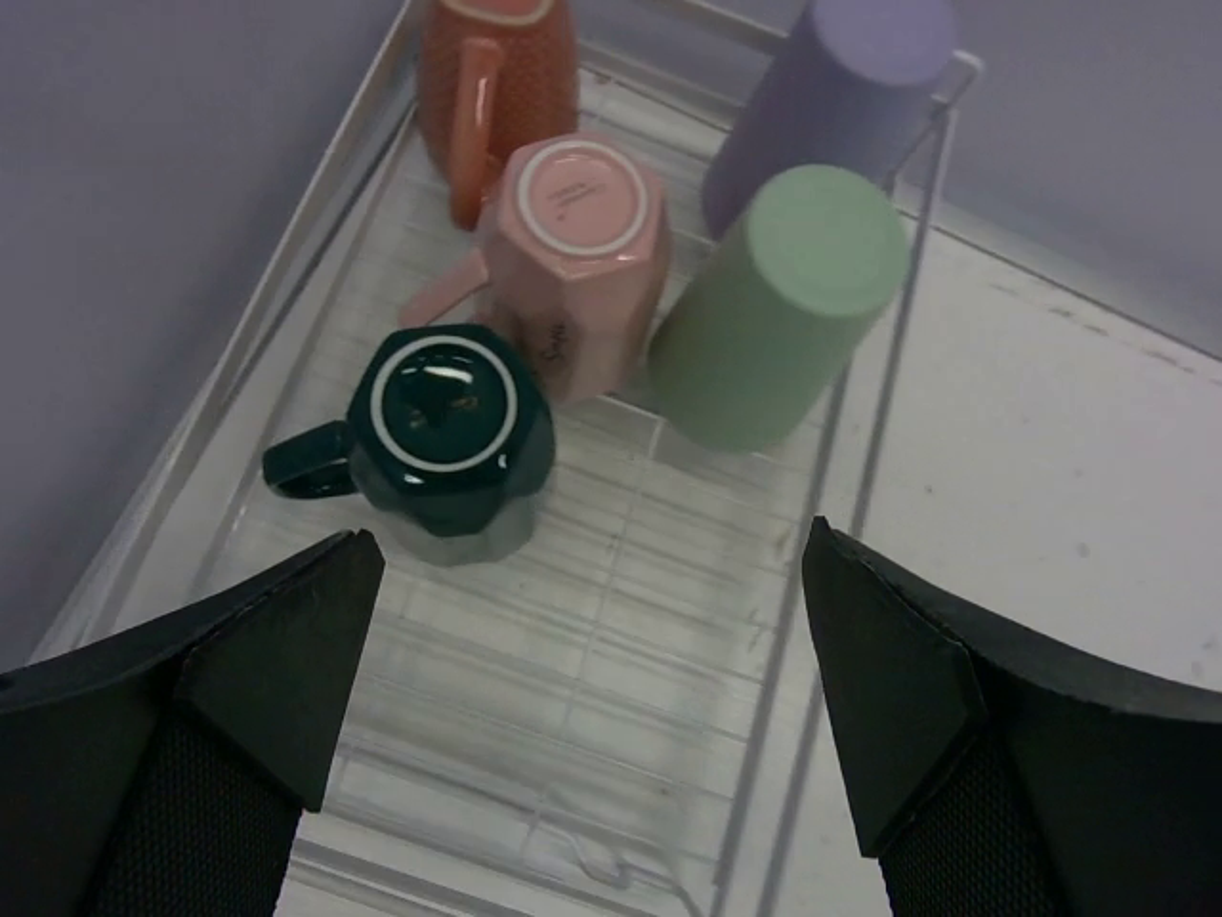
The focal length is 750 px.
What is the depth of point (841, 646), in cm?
12.3
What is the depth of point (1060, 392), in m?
0.455
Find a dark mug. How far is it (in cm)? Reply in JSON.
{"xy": [449, 440], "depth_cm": 24.0}
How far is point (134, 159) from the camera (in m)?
0.297
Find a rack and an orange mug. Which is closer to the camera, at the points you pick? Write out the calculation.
Rack: pixel (575, 633), depth ≈ 38.2 cm
Orange mug: pixel (499, 86), depth ≈ 31.3 cm
Depths: 31.3 < 38.2
Closer to the camera: orange mug
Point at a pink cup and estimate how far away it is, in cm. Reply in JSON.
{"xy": [575, 237], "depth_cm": 26.4}
